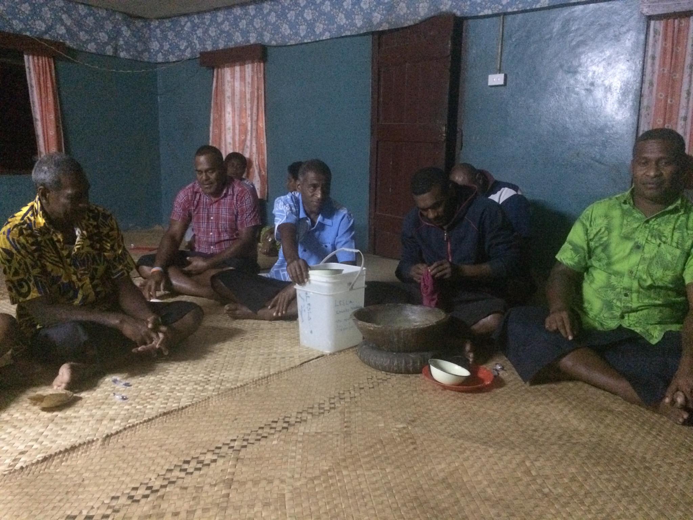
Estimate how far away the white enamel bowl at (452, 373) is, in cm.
224.8
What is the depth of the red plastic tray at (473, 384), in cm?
227.5
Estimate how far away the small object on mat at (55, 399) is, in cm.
203.7
